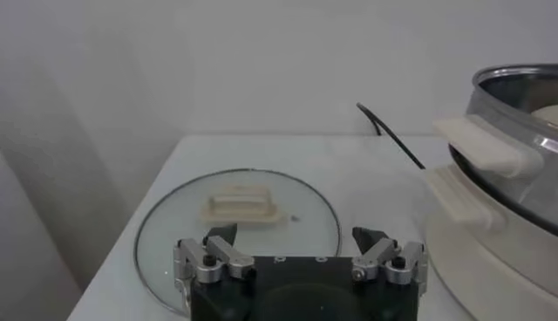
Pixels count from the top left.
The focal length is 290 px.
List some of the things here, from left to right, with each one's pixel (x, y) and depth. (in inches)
glass pot lid: [275, 213], 15.3 in
black power cord: [365, 111], 23.5 in
white electric cooker: [493, 242], 10.1 in

